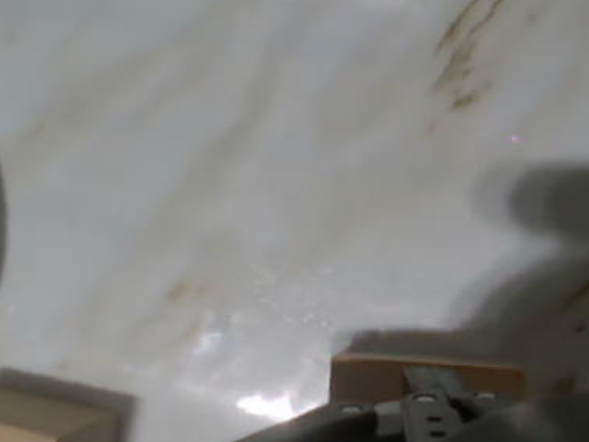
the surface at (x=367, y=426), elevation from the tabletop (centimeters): 14.8
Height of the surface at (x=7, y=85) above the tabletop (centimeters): 0.0
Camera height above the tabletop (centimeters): 28.6
